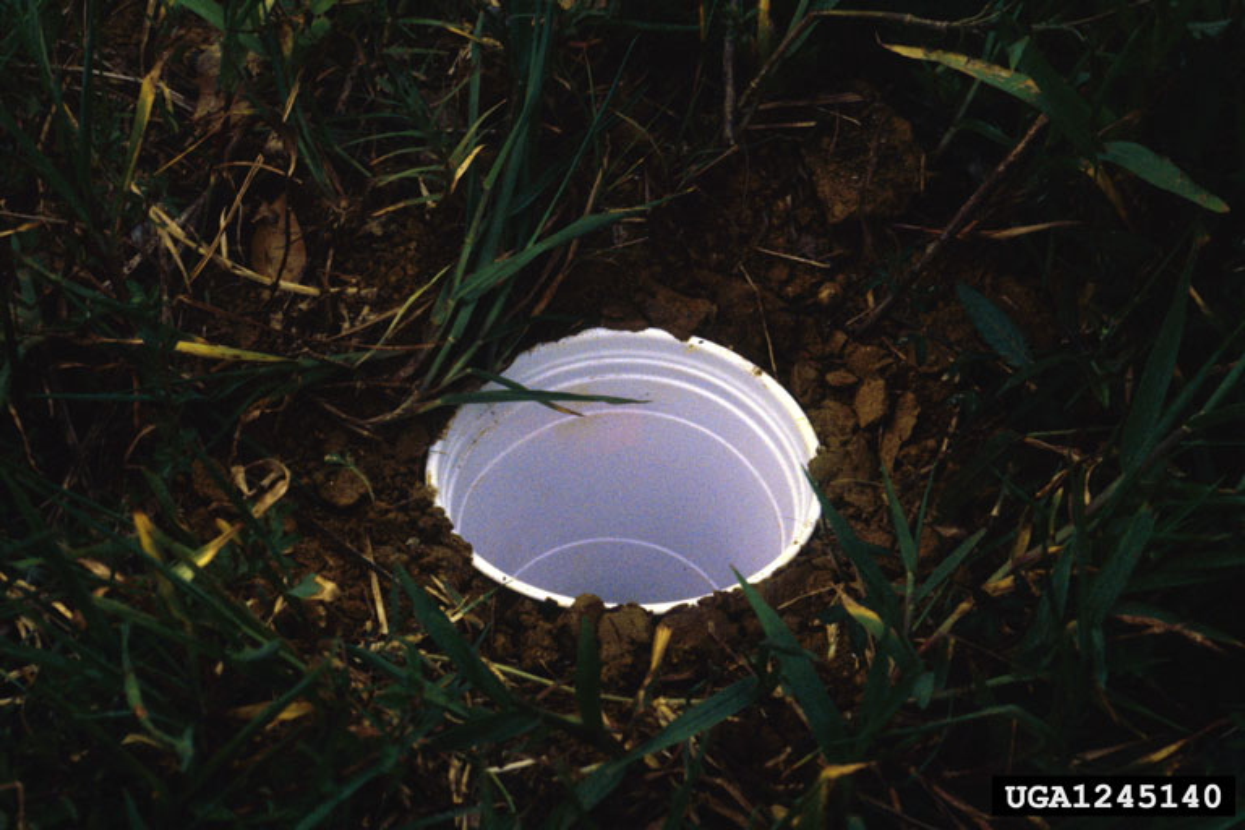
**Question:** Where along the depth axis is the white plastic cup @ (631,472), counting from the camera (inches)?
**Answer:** Roughly 19.7in

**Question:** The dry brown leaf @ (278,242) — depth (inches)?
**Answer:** Roughly 17.0in

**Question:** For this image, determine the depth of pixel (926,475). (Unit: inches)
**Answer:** Roughly 16.2in

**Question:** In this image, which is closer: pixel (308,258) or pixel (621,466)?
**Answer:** Pixel (308,258)

